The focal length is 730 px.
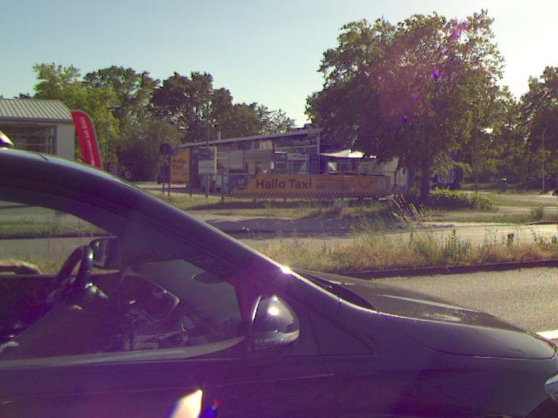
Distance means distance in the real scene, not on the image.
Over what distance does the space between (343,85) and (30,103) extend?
34.6 metres

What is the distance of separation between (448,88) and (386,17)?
4134mm

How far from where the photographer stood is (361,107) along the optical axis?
29635mm

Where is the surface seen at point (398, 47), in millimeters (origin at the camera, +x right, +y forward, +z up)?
(5227, 30906, 6679)

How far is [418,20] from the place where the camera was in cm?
3029

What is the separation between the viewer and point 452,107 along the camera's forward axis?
97.6ft

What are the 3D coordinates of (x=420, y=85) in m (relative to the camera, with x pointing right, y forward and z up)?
(6.11, 30.67, 5.07)

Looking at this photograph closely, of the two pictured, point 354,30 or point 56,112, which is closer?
point 354,30

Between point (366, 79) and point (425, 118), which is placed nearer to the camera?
point (425, 118)

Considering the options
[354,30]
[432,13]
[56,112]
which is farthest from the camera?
[56,112]

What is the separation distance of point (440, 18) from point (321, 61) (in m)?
5.46

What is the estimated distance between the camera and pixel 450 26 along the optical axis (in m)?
29.9

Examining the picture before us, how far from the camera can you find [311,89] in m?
32.3

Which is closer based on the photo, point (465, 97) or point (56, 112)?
point (465, 97)

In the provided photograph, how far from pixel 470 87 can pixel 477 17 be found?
327 cm

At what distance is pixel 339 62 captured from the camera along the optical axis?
33734 millimetres

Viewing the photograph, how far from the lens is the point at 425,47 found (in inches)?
1257

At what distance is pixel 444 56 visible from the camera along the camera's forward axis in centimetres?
2879

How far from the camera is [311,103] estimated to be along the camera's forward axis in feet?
104

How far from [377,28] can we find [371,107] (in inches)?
191

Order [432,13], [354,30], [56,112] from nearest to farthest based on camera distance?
1. [432,13]
2. [354,30]
3. [56,112]

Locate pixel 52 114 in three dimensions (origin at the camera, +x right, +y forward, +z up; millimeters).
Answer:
(-16097, 55052, 6624)

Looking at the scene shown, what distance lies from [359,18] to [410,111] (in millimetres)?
5145
